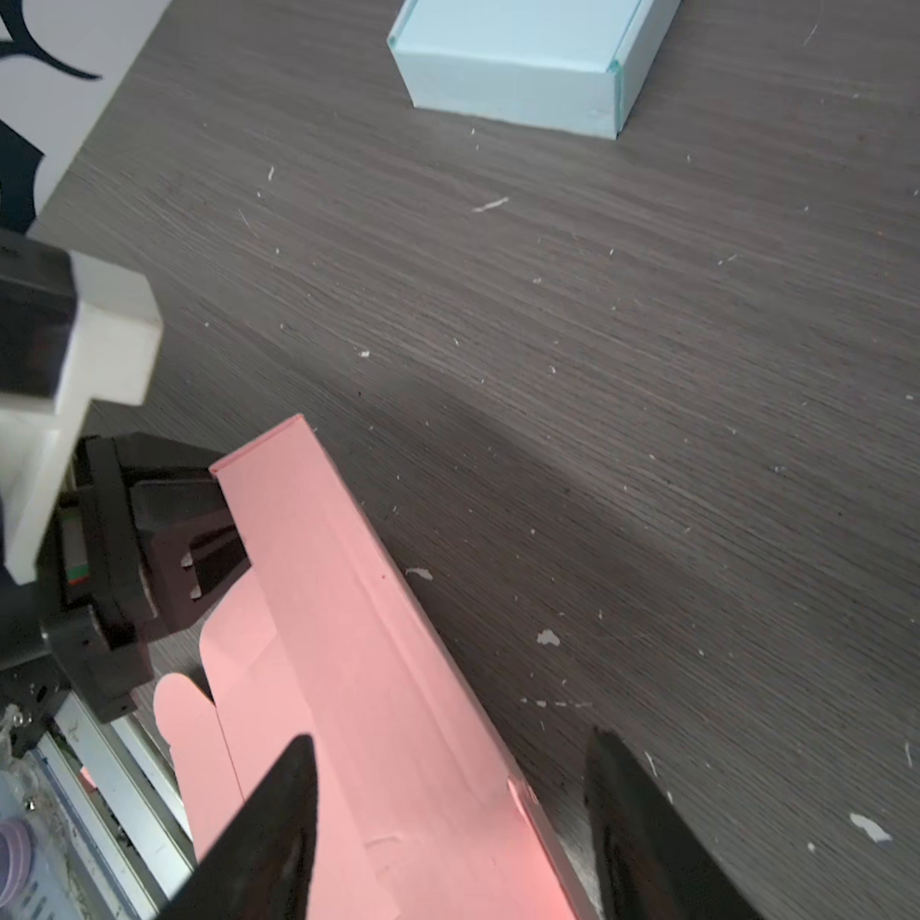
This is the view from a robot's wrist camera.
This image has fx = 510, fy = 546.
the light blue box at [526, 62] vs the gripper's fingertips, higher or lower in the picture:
higher
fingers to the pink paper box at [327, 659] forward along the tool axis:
2.0 in
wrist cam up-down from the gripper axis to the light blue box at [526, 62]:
5.7 in up
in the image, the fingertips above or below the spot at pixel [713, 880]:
above
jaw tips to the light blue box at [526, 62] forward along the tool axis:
11.2 in
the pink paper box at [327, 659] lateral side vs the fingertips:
left
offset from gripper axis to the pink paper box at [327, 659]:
1.4 in left and 1.1 in down
